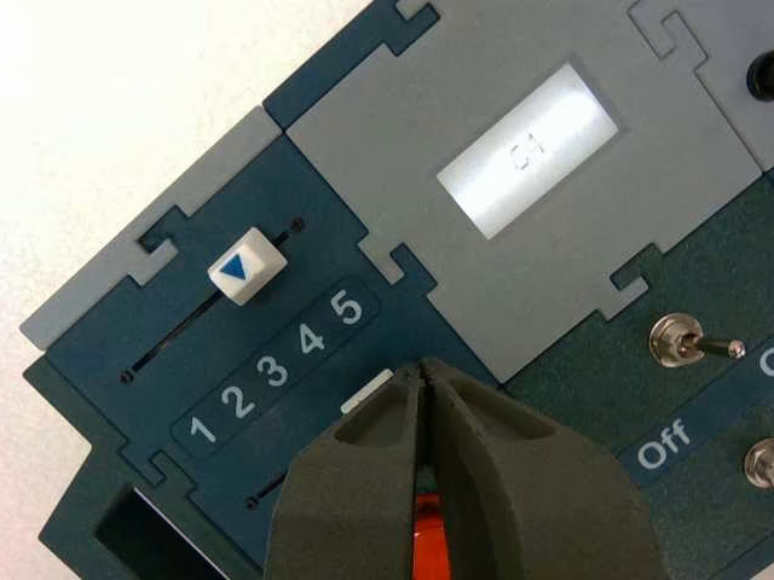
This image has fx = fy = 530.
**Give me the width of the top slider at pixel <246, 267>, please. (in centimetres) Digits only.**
1.9

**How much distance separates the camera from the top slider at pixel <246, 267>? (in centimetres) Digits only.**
14.1

